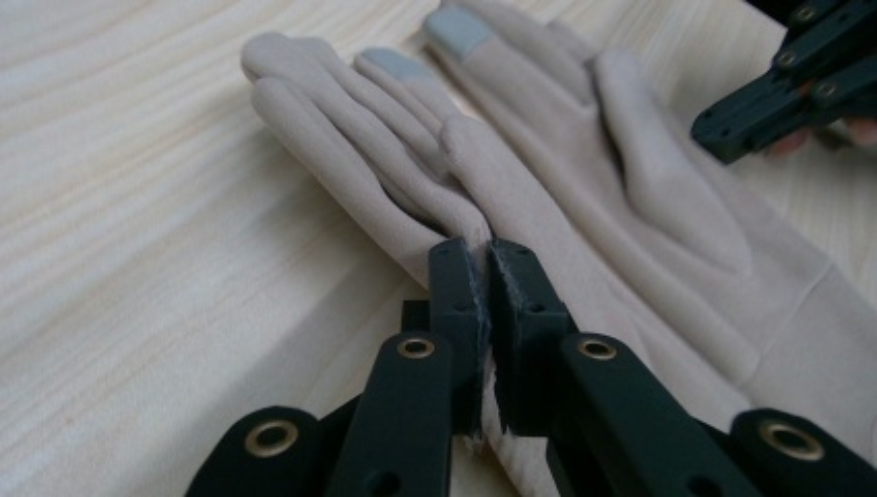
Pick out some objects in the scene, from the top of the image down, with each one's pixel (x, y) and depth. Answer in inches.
1. beige fabric glove: [389, 143]; 5.5 in
2. beige fabric glove: [768, 311]; 6.9 in

